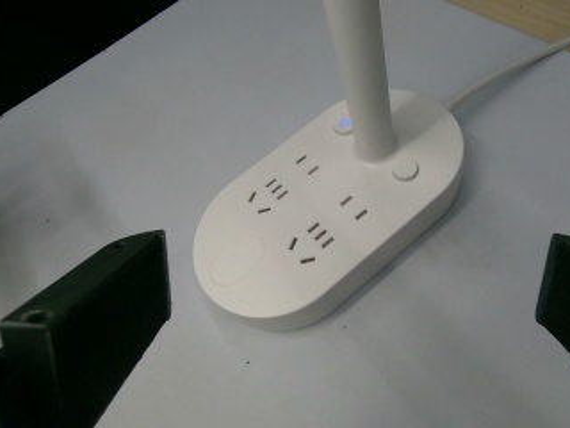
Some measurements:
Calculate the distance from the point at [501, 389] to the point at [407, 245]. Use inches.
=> Around 3.3 inches.
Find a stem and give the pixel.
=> [364, 72]
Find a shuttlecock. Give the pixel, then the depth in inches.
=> Not in this picture.
